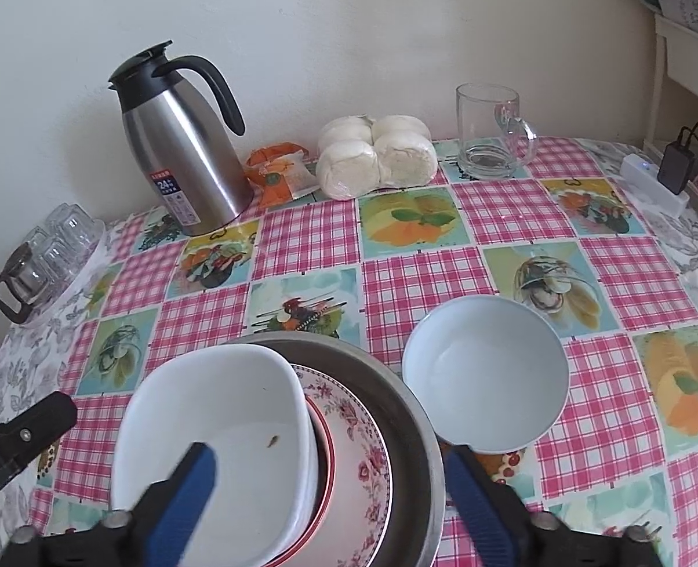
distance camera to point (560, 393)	7.5 in
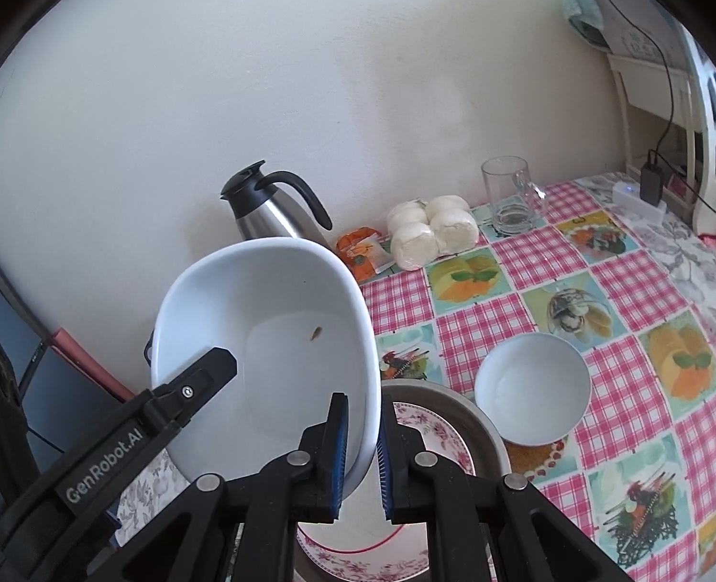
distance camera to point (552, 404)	8.7 in
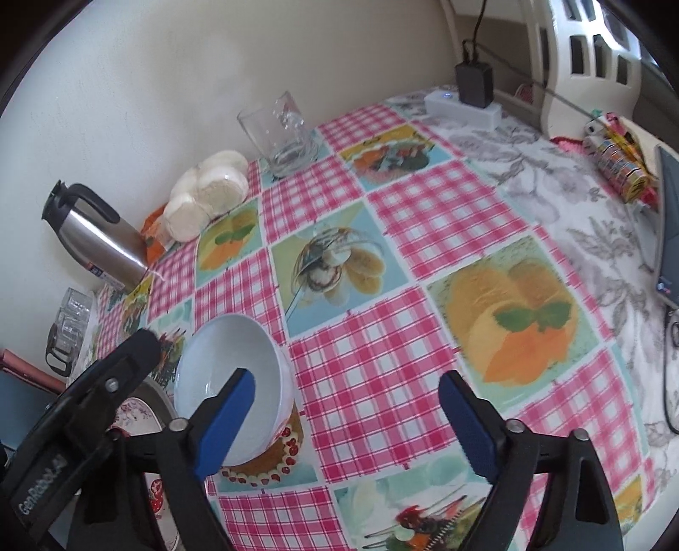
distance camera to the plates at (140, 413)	7.9 in
